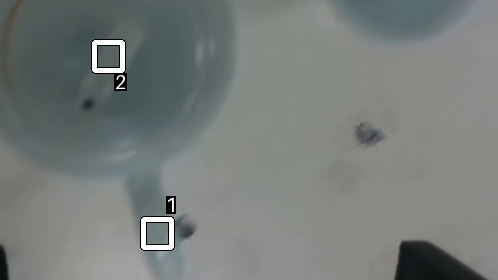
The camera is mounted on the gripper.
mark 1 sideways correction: 0.014 m left.
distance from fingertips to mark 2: 0.050 m.
